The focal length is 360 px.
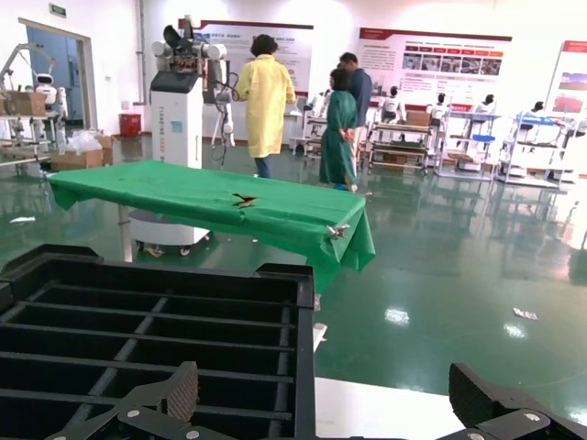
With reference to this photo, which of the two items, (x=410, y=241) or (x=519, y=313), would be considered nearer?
(x=519, y=313)

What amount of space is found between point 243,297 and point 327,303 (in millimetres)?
1700

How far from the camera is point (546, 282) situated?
2.598 metres

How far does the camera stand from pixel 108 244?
103.43 inches

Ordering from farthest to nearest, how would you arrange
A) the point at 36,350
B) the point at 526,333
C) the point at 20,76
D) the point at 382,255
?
the point at 20,76
the point at 382,255
the point at 526,333
the point at 36,350

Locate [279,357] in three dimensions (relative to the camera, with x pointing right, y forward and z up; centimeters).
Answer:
(-1.7, 36.7, -13.8)

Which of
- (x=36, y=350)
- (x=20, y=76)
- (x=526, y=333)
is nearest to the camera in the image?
(x=36, y=350)

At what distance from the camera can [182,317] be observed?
1.340 feet

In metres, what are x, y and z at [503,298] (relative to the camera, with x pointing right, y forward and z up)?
(1.361, 2.326, -0.498)

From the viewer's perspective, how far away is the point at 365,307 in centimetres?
209.5

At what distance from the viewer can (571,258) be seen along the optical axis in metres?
3.063

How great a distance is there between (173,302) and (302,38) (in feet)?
21.173

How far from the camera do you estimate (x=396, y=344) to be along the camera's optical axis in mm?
1794

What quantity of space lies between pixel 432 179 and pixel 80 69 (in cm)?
599.5

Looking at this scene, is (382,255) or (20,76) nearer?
(382,255)

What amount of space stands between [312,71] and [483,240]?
13.827 feet

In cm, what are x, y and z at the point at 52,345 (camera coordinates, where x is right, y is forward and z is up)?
(-24.8, 36.2, -12.6)

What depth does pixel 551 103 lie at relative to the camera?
18.338 ft

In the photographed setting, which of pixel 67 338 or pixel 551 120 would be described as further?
pixel 551 120

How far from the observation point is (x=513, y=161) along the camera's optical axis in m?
5.666

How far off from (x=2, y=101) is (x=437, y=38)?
6.040m

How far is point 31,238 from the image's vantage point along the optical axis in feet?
8.520

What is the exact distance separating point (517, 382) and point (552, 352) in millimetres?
405
